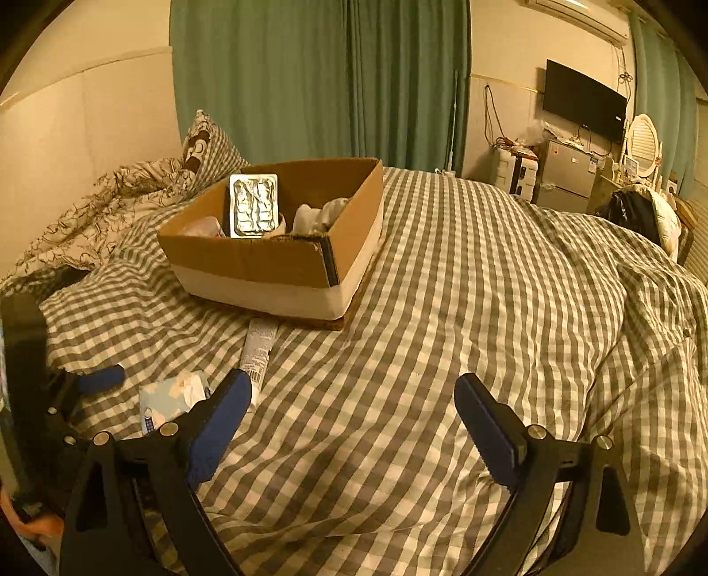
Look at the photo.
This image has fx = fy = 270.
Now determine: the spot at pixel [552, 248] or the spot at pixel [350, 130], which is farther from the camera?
The spot at pixel [350, 130], it's more distant.
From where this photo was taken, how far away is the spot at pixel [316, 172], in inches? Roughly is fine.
About 13 inches.
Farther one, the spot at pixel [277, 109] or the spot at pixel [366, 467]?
My answer is the spot at pixel [277, 109].
